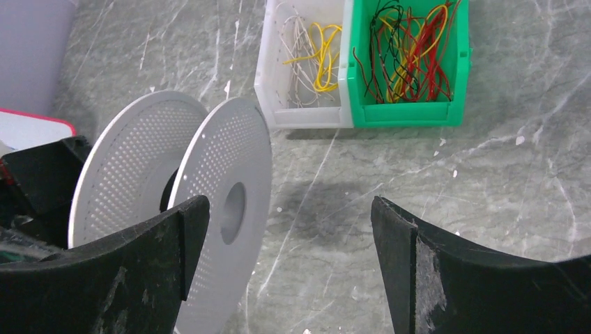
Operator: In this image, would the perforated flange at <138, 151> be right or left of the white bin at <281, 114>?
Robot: Left.
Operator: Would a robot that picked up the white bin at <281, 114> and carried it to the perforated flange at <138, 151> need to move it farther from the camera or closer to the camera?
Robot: Closer.
